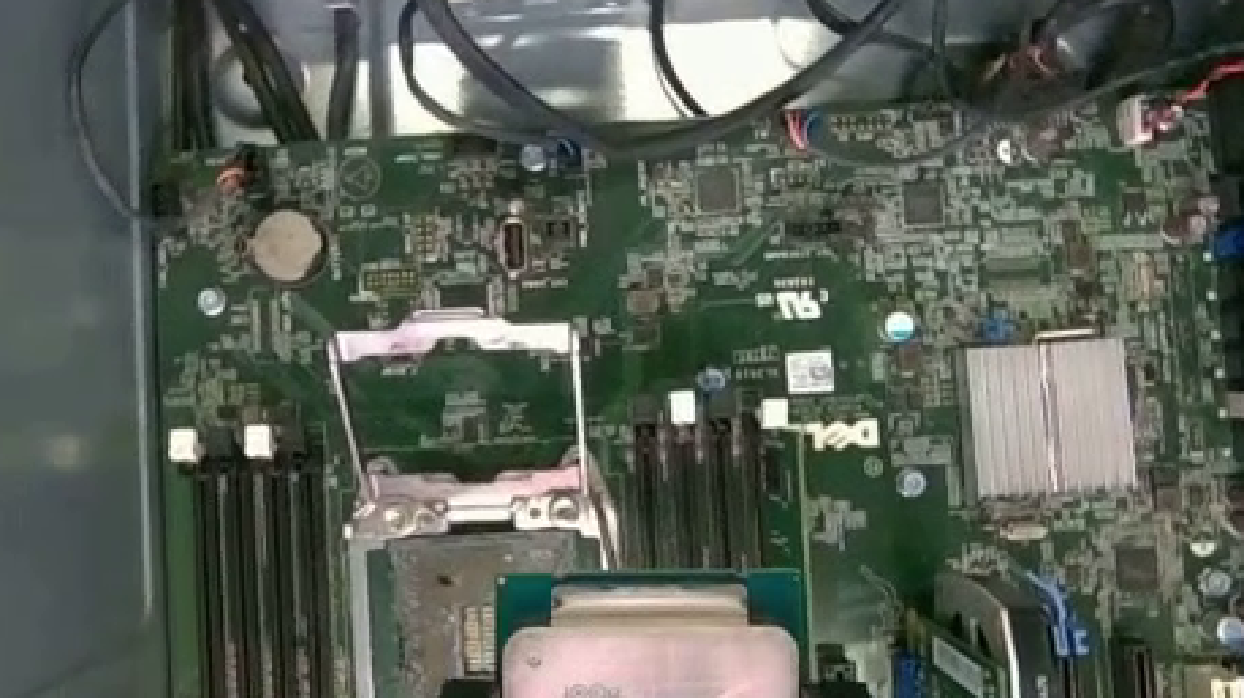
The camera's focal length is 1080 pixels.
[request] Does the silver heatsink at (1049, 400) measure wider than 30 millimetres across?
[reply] Yes.
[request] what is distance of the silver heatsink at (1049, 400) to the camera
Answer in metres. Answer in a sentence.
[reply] Seen from the camera, the silver heatsink at (1049, 400) lies at a depth of 0.293 metres.
